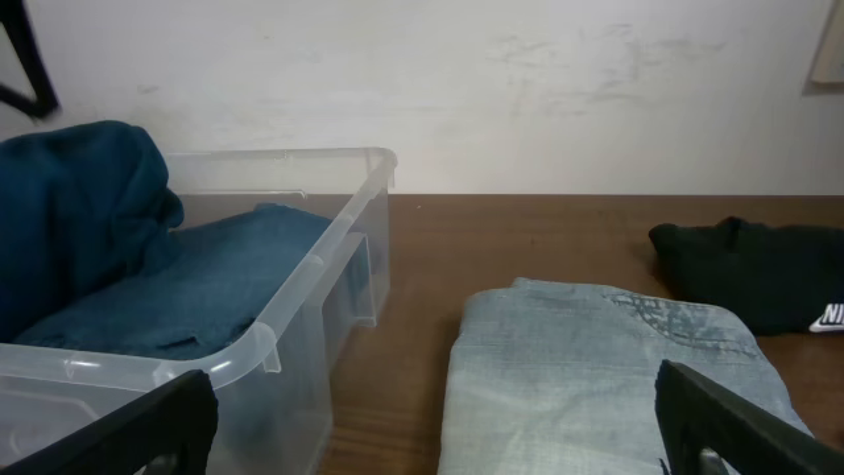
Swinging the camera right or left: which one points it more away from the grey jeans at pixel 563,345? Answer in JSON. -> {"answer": "left"}
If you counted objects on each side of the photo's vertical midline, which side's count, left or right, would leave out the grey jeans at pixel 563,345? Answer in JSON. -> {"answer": "left"}
